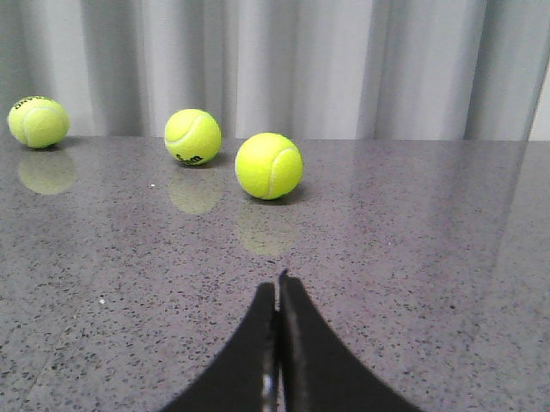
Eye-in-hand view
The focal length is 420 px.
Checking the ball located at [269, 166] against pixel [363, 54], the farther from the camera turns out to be pixel [363, 54].
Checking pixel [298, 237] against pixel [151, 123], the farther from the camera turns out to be pixel [151, 123].
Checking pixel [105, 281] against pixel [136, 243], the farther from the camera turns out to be pixel [136, 243].
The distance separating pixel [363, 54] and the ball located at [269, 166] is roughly 31.3 centimeters.
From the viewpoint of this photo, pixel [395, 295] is 28.9 centimeters away.
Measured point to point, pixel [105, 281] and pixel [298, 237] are 15.5 centimeters apart.
